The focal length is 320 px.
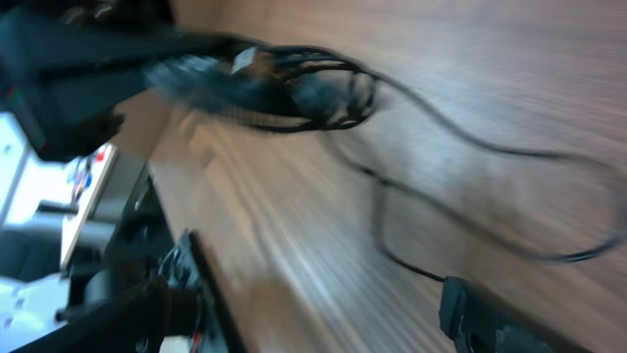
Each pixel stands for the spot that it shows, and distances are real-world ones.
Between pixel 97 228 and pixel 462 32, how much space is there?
7.861ft

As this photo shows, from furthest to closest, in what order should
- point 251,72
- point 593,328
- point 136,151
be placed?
point 136,151
point 593,328
point 251,72

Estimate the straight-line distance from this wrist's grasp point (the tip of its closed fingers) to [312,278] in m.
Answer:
0.238

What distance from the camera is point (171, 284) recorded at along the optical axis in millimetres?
467

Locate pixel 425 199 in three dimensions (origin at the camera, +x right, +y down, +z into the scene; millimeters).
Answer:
(94, 19, 259)

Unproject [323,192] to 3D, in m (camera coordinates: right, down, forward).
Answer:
(0.015, 0.018, 0.343)

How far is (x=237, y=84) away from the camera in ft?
0.448

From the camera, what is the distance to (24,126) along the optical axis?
0.155 metres

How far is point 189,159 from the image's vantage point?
2.069 ft

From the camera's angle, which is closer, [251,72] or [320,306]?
[251,72]

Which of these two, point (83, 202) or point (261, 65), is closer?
point (261, 65)

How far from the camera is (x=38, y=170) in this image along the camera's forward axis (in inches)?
75.49

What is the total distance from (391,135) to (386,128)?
11 millimetres

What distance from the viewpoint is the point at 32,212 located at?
198.0cm

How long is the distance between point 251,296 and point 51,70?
0.313m

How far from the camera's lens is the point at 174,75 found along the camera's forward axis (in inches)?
5.60

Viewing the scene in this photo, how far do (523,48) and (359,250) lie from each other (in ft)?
0.682

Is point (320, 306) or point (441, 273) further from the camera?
point (320, 306)

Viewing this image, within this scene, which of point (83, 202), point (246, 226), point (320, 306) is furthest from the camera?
point (83, 202)

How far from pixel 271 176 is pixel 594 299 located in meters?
0.327

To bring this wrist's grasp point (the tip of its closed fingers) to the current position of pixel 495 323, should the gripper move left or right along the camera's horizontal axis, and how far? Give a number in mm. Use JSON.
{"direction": "right", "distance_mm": 42}

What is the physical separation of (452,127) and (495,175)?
2.08 inches

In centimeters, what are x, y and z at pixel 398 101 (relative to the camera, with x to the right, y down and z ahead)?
(8.4, -7.1, 30.4)

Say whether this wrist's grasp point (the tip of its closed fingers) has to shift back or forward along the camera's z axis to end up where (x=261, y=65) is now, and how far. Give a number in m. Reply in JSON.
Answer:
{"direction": "forward", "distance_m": 0.049}

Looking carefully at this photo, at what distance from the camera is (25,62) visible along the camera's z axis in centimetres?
13.8

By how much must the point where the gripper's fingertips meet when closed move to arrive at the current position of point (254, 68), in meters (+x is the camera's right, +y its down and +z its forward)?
(-0.025, -0.083, 0.047)

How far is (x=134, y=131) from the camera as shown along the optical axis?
785mm
